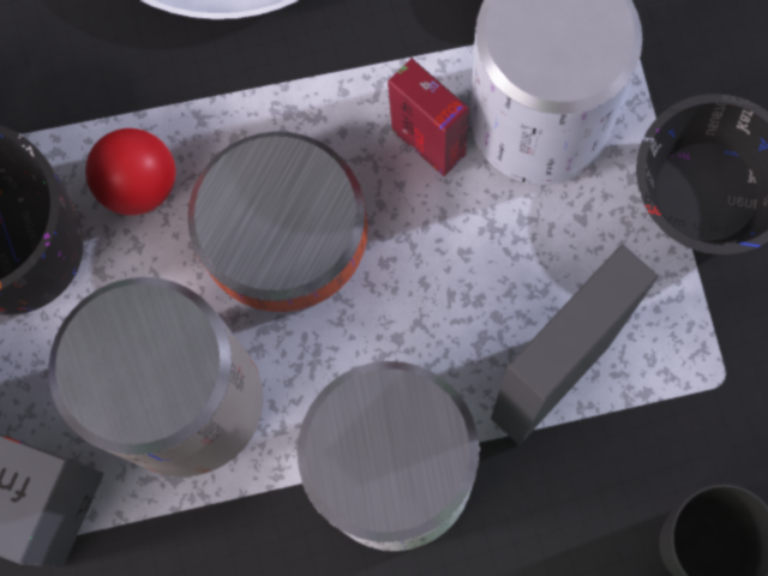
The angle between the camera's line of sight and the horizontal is 77°.
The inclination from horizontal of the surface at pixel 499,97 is 89°.
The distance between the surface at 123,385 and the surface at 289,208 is 135 millimeters.
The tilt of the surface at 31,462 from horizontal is 0°.
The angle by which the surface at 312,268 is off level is 0°.
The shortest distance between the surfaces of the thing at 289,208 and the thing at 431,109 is 34 millimeters.
